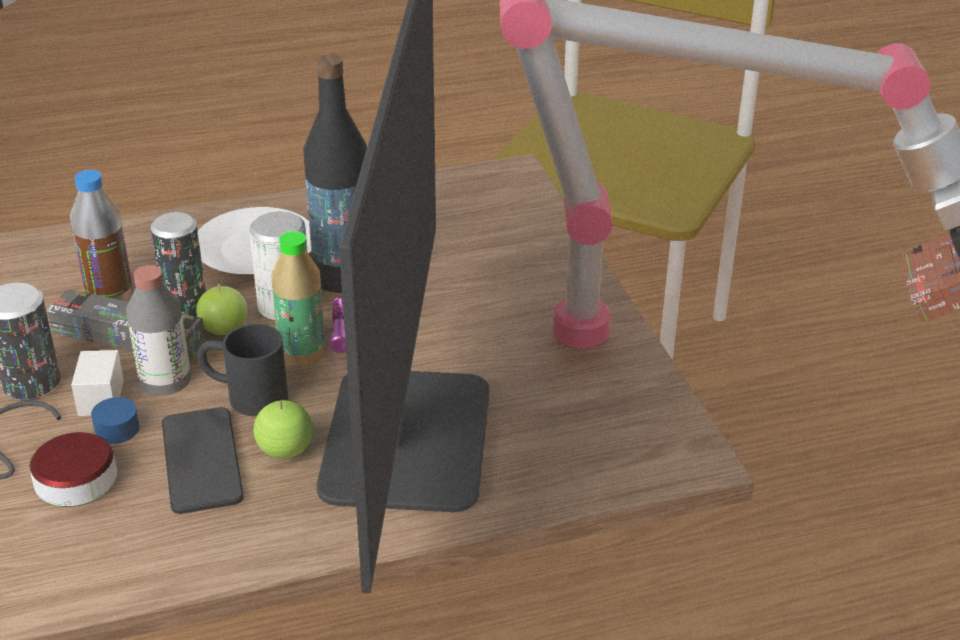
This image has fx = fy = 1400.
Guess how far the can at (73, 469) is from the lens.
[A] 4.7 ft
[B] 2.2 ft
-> [A]
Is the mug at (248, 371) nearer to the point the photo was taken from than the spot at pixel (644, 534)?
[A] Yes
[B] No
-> [A]
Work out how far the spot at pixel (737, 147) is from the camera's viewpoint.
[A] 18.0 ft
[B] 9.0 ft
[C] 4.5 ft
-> [B]
